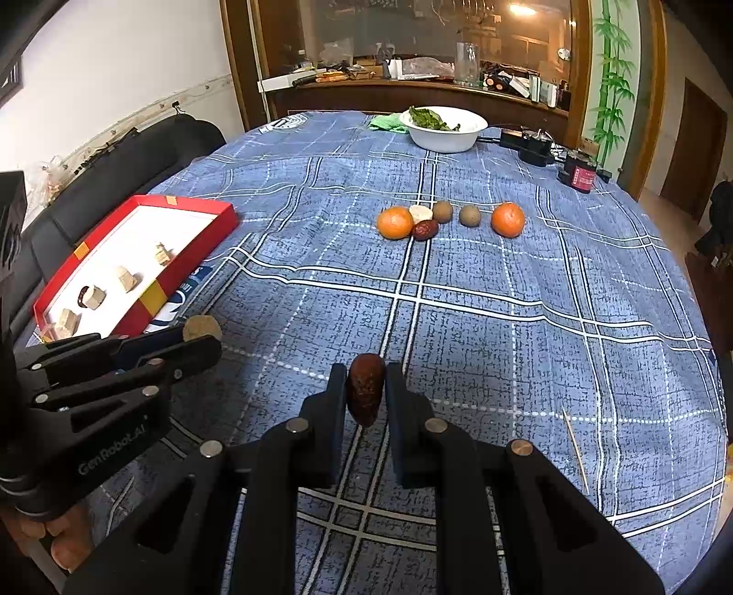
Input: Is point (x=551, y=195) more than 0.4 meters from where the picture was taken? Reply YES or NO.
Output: NO.
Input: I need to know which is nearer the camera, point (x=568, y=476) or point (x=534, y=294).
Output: point (x=568, y=476)
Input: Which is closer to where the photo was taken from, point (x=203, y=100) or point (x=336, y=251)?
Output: point (x=336, y=251)
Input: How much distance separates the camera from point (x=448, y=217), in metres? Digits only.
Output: 0.253
